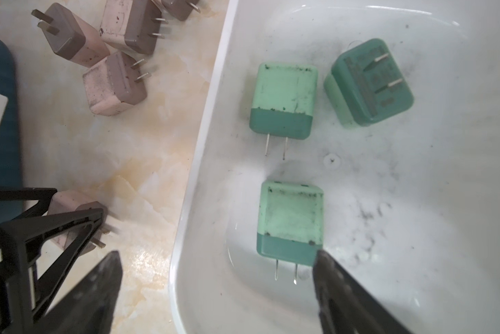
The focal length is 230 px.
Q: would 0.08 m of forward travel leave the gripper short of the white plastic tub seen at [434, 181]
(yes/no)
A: No.
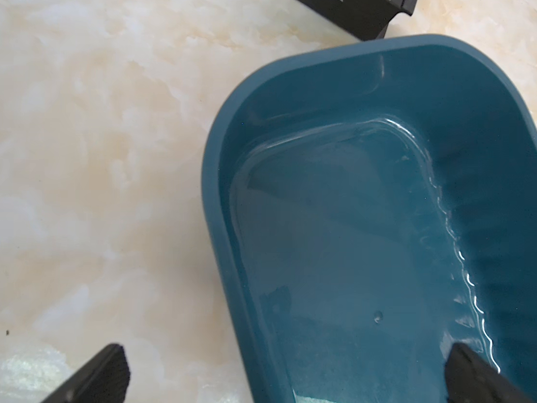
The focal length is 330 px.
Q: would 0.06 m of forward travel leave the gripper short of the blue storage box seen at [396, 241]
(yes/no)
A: Yes.
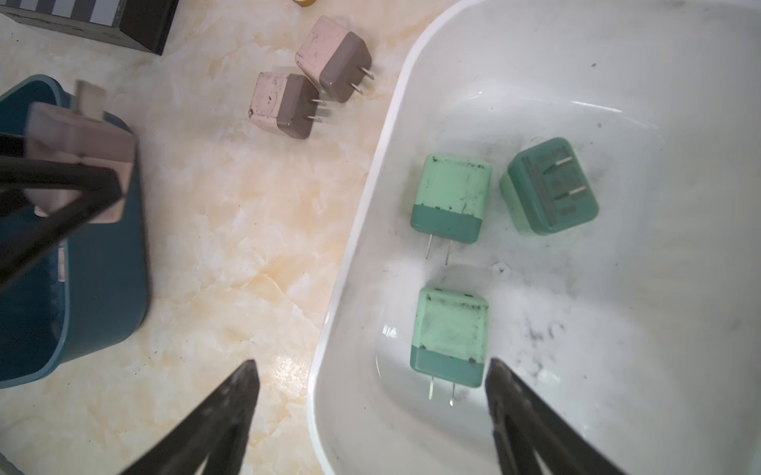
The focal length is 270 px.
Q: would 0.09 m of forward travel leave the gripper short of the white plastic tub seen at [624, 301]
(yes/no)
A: No.
